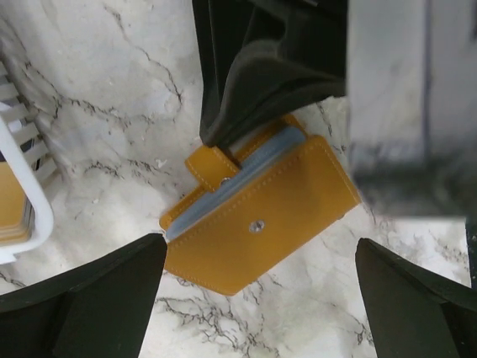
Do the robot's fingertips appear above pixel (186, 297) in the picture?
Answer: yes
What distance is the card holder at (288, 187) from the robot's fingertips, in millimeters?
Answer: roughly 34 mm
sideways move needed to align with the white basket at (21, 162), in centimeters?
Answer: 9.9 cm left
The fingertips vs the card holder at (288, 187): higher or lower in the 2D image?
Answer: lower
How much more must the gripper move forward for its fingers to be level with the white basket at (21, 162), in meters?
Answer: roughly 0.021 m
